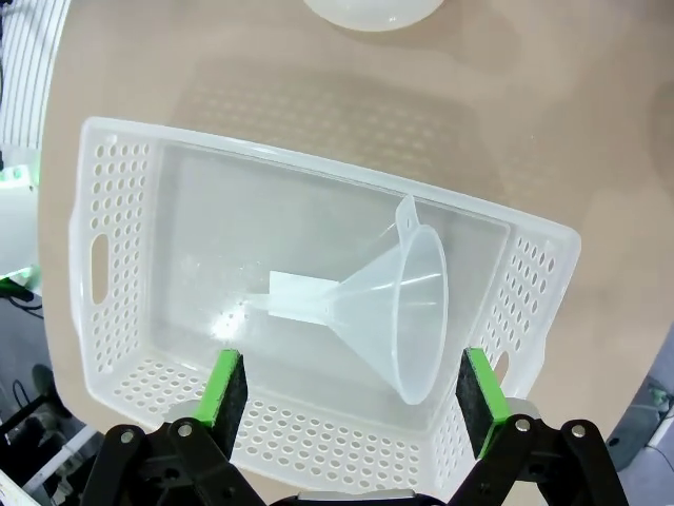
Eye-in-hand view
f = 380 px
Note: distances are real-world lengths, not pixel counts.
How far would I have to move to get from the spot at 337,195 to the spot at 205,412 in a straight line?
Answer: 17.8cm
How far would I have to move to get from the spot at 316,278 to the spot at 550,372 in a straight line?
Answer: 19.7cm
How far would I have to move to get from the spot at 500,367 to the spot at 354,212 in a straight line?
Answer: 15.8cm
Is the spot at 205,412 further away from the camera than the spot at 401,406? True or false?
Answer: False
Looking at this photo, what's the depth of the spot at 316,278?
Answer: 26.9cm
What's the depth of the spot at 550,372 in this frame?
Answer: 26.0cm
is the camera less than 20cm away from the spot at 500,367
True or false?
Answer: False
